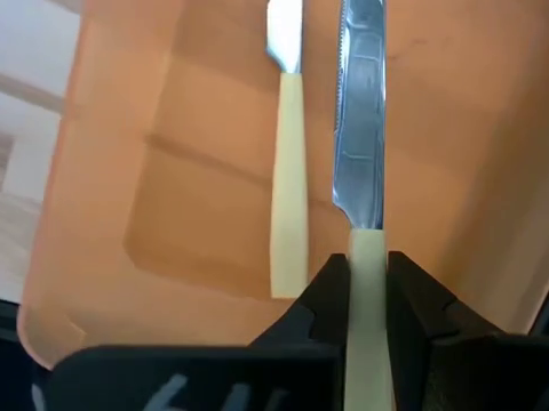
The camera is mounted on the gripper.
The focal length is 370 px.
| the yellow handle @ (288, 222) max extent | 11 cm. |
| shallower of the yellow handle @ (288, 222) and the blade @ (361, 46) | The blade. |
